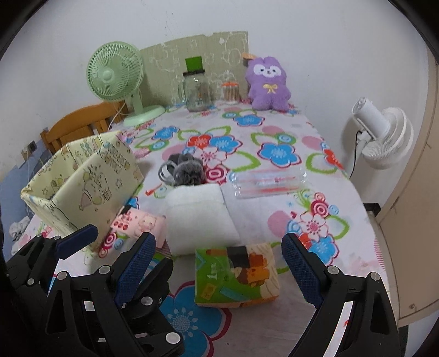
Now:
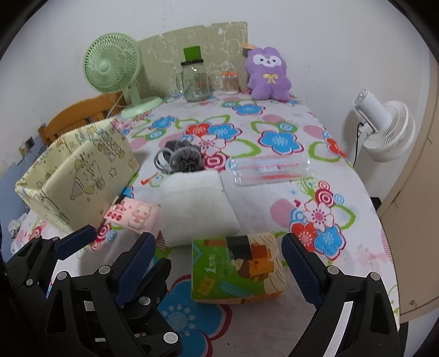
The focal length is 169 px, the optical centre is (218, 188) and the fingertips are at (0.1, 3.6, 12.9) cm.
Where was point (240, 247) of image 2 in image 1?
[239, 256]
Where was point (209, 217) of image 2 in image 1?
[211, 229]
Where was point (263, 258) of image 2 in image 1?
[260, 266]
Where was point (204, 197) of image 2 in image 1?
[206, 209]
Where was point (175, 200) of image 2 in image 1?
[179, 212]
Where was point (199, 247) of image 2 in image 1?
[202, 256]
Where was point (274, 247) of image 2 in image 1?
[270, 256]
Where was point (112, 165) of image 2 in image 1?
[118, 176]
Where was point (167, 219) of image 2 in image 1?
[172, 230]
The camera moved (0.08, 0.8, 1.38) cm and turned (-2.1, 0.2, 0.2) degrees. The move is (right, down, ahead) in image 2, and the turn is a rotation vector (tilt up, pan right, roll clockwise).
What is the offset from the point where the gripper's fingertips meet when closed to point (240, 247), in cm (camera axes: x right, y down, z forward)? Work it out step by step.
In image 1: (239, 256)
Lens distortion: small
With the camera's turn undone = (239, 256) rotated by (2.1, -0.2, -0.2) degrees = (238, 249)
Disparity in x = 238 - 240 = -2 px, too small to triangulate
Estimated depth: about 12.9 cm
Right of the camera: about 1.8 cm
Down from the camera: about 4.8 cm
Offset = (right, down, depth) - fingertips = (1.8, 4.8, 12.9) - (0.1, 3.6, 12.9) = (1.7, 1.2, 0.0) cm
Between the fingers? maybe
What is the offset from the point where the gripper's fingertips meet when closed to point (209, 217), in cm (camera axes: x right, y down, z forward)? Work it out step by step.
In image 1: (211, 229)
Lens distortion: small
With the camera's turn undone = (211, 229) rotated by (2.1, -0.2, -0.2) degrees = (211, 223)
Disparity in y = 223 - 217 = 6 px, too small to triangulate
Estimated depth: about 15.6 cm
Right of the camera = (x - centre x) * depth / focal length = (209 - 218) * 15.6 / 169 = -0.8 cm
Down from the camera = (y - centre y) * depth / focal length = (217 - 188) * 15.6 / 169 = 2.7 cm
Offset = (right, down, depth) - fingertips = (-0.8, 2.7, 15.6) - (0.1, 3.6, 12.9) = (-0.9, -0.9, 2.7) cm
Between the fingers? no
